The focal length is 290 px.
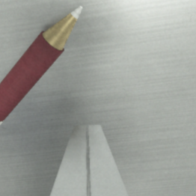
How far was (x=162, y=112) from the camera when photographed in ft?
0.646

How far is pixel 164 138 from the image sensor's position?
0.207 meters

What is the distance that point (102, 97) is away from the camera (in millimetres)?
192

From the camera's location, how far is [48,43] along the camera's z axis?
0.157m

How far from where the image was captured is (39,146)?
21.0 centimetres

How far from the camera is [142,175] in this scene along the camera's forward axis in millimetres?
222

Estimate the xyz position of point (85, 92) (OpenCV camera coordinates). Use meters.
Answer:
(-0.008, -0.004, 0.190)

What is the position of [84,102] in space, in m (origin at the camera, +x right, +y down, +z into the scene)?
(-0.009, 0.003, 0.193)

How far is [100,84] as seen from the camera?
18.7 centimetres

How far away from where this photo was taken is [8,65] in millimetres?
181

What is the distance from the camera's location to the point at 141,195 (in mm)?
231

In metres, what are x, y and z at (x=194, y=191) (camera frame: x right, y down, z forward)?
(0.073, 0.071, 0.229)
